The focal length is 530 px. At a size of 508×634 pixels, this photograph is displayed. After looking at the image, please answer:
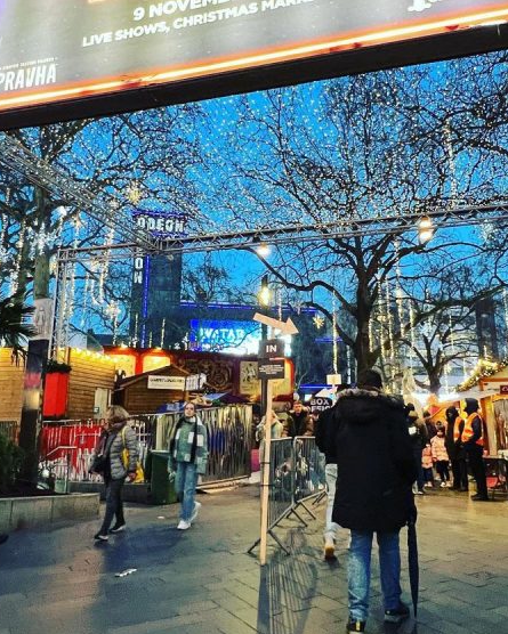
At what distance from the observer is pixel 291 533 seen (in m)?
7.39

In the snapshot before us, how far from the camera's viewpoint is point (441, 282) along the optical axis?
90.5 feet

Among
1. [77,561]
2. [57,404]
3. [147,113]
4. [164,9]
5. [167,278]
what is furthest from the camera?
[167,278]

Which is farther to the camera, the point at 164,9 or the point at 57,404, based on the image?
the point at 57,404

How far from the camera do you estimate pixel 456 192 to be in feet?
46.3

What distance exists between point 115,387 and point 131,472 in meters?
12.5

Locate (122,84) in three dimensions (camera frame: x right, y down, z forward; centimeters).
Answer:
(-117, -207, 455)

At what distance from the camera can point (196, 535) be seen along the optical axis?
7250 mm

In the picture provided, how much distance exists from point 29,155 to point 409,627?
34.4ft

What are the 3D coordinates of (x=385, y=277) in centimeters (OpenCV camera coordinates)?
(526, -163, 2154)

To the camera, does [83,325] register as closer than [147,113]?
No

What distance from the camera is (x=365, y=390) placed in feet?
14.1

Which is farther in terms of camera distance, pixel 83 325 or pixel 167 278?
pixel 167 278

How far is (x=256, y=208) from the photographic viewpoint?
15006 millimetres

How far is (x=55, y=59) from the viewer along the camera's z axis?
4.80 m

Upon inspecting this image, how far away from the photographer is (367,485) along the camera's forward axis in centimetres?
401

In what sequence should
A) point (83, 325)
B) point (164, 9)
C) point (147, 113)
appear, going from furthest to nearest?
point (83, 325) > point (147, 113) > point (164, 9)

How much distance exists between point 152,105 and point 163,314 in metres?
42.7

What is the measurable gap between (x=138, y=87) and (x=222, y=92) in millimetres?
738

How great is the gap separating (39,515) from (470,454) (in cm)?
806

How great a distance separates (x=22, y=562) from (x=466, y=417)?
28.4 ft

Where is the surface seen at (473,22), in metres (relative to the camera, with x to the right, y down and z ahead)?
(1.61, -2.18, 3.88)

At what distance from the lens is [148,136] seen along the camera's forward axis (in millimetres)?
18569
